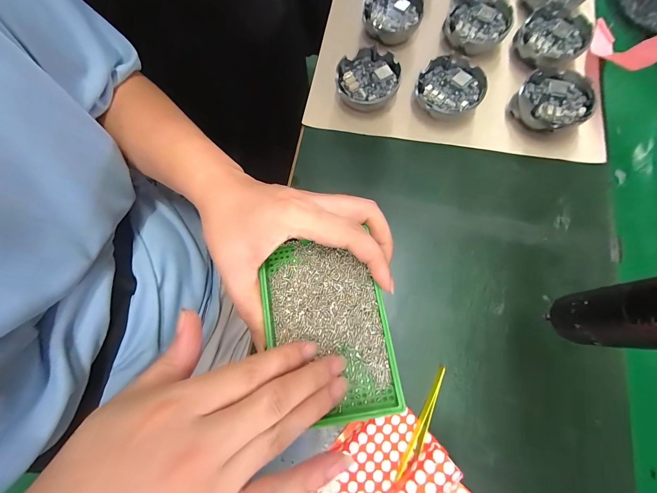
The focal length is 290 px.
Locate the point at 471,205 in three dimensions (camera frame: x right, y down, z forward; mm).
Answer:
(149, -42, 303)

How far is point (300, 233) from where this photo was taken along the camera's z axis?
0.202 meters

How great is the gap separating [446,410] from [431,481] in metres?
0.056

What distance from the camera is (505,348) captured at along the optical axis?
26.5 cm

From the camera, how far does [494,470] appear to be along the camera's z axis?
0.236 m

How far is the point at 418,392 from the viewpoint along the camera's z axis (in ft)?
0.837

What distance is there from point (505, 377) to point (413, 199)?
0.187 meters

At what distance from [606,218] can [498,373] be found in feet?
0.659

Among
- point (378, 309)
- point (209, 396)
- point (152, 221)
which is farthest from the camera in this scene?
point (152, 221)

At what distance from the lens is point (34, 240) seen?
8.26 inches

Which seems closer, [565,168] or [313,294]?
[313,294]

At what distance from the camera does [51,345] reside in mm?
246

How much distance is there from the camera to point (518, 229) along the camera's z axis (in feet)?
0.971

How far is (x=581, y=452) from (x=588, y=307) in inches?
6.40

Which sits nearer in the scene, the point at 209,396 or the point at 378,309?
the point at 209,396

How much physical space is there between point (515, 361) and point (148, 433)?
28.3 centimetres

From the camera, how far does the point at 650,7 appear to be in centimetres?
34.4

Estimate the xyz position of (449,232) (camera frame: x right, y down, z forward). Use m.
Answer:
(0.124, -0.014, 0.296)

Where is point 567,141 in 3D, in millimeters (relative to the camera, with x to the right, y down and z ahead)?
(254, -111, 308)

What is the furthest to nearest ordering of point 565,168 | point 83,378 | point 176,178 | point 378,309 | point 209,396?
point 565,168
point 83,378
point 176,178
point 378,309
point 209,396

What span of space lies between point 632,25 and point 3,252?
689 mm

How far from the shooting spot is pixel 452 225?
11.74 inches

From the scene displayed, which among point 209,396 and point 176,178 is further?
point 176,178
